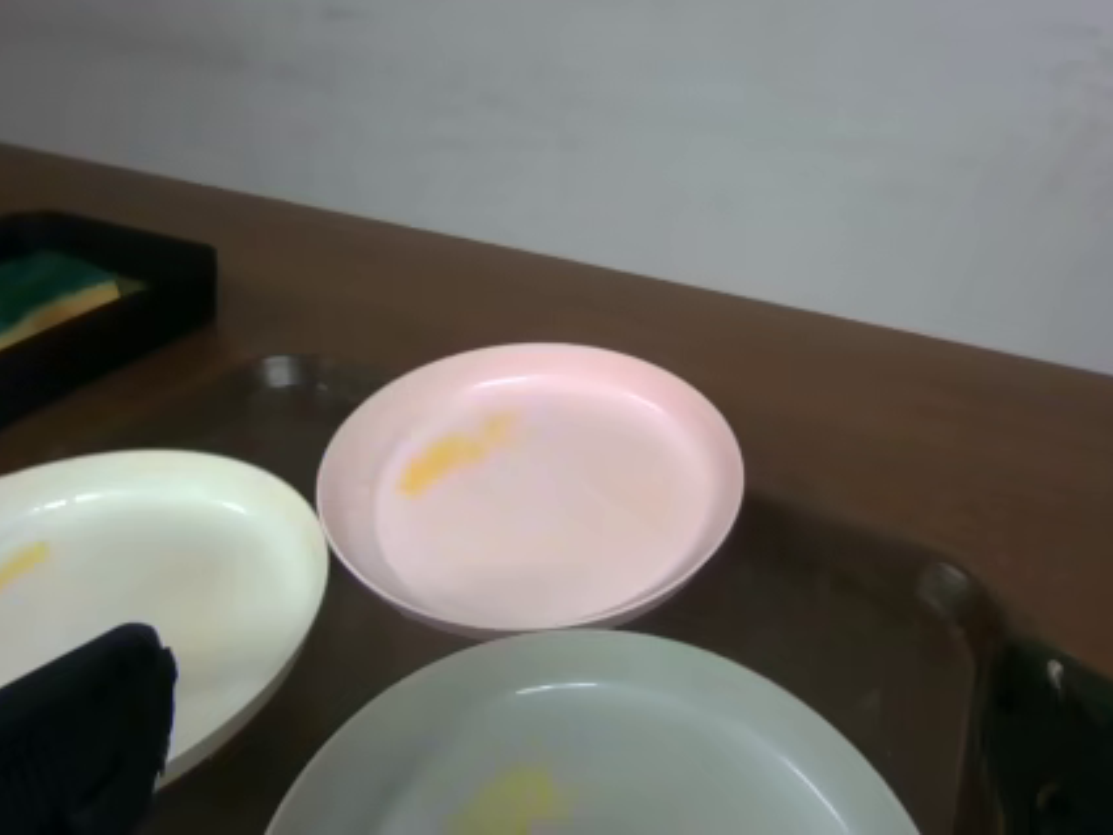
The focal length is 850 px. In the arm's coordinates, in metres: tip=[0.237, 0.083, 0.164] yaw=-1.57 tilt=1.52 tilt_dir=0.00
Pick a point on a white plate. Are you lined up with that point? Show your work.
White plate: pixel (163, 537)
Going straight down, the gripper lands: below the image
Gap right in the image ≈ -0.173 m
Gap up in the image ≈ 0.221 m
Image right, in the arm's axes = (cos(yaw), sin(yaw)) = (cos(-1.57), sin(-1.57)) = (0.001, -1.000)
Image up, in the arm's axes = (-sin(yaw), cos(yaw)) = (1.000, 0.001)
Move = gap right × image right + gap up × image up = -0.173 × (0.001, -1.000) + 0.221 × (1.000, 0.001) = (0.221, 0.173) m
Goal = tip + move = (0.237, 0.083) + (0.221, 0.173) = (0.458, 0.256) m
Length of the move = √(0.221² + 0.173²) = 0.281 m
Lined up (within 0.02 m)? 0.281 ≥ 0.02, so no
